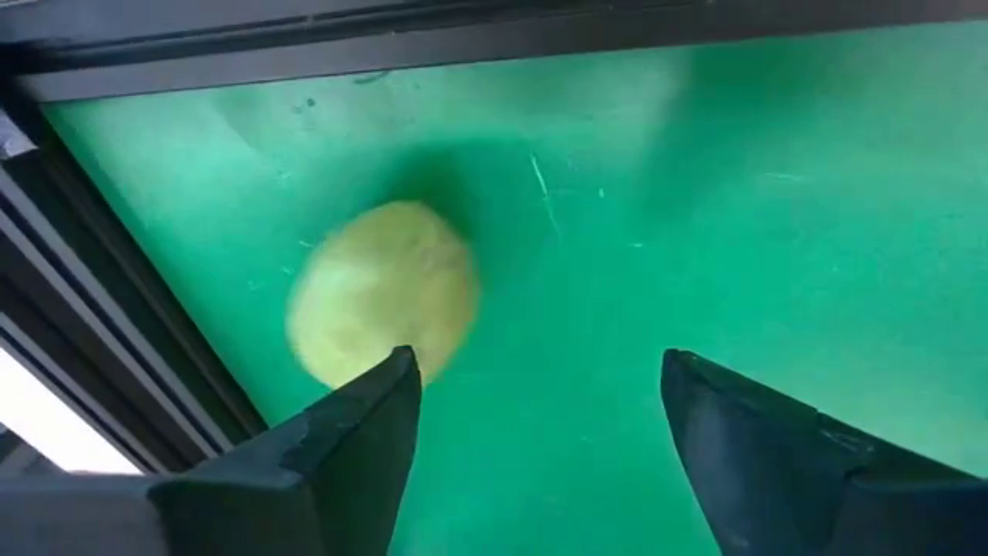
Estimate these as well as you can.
Q1. What lateral and vertical jog brings the TCP onto the line toward the pale yellow-green fruit, in cm? Return JSON. Count right and up as positive.
A1. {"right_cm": -3.8, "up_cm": 1.0}

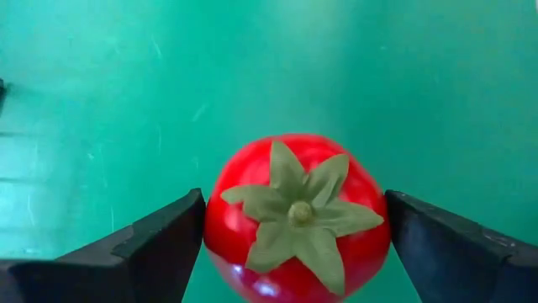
Q2. What lateral and vertical jog brings the TCP onto the line toward the tomato, in cm? Return JSON. Use signs: + is right and up.
A2. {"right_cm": -0.7, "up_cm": 0.0}

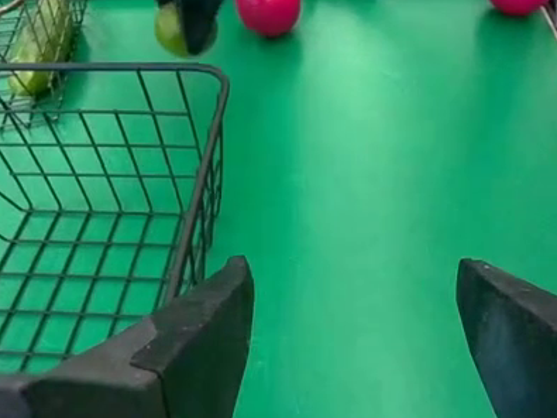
Q3. What lateral and vertical jog brings the TCP onto the line toward the yellow-green fruit at pixel [168, 31], in cm? Return JSON. Count right and up as positive.
A3. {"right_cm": -14.4, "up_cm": 5.7}

